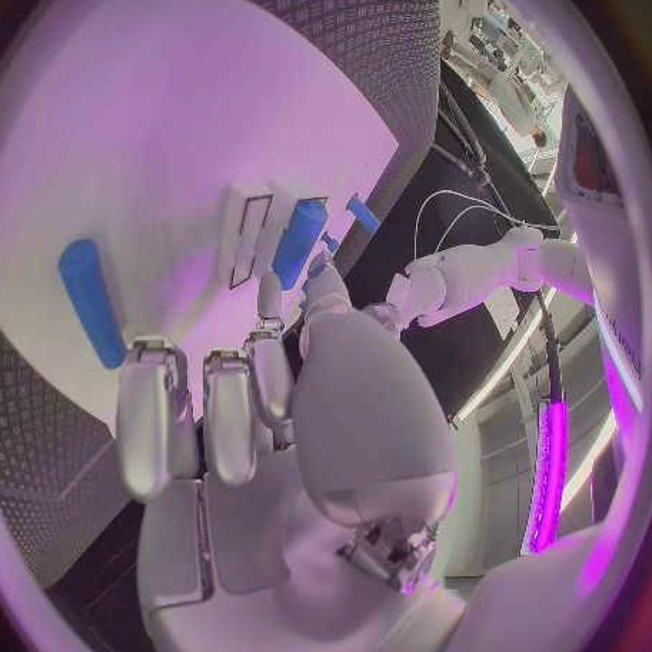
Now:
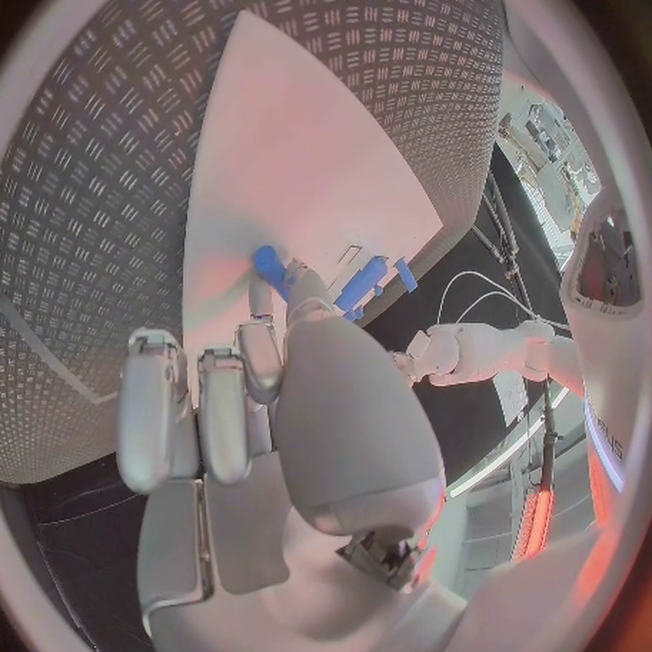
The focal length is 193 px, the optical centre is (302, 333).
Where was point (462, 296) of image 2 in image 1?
[437, 219]
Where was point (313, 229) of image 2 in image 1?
[174, 204]
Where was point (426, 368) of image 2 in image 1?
[412, 312]
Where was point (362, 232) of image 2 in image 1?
[275, 174]
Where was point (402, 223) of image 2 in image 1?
[341, 147]
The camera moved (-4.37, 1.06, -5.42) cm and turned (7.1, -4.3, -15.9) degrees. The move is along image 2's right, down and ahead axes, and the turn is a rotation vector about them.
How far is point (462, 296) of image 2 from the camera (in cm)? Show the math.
Match in image 1: (437, 219)
Lens distortion: too large to triangulate
Depth ≈ 63.2 cm
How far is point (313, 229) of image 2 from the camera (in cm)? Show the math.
Match in image 1: (174, 204)
Lens distortion: too large to triangulate
Depth ≈ 12.7 cm
